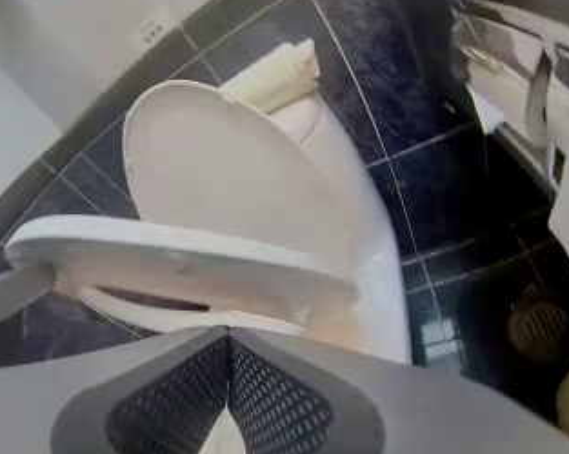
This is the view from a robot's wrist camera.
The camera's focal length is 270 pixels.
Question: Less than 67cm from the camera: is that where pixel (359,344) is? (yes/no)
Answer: yes

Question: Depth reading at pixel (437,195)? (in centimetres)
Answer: I'd estimate 70.1cm.

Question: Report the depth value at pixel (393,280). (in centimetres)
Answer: Looks like 49.6cm.

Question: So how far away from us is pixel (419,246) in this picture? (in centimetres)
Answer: Somewhere near 85.8cm.

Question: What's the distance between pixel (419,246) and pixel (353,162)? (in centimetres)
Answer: I'd say 50.1cm.

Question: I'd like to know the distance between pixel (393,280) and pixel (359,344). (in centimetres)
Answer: Close to 13.1cm.

